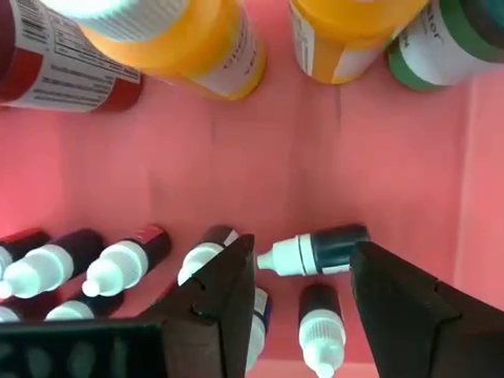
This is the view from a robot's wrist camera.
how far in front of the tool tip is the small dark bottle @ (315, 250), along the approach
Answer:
23 millimetres
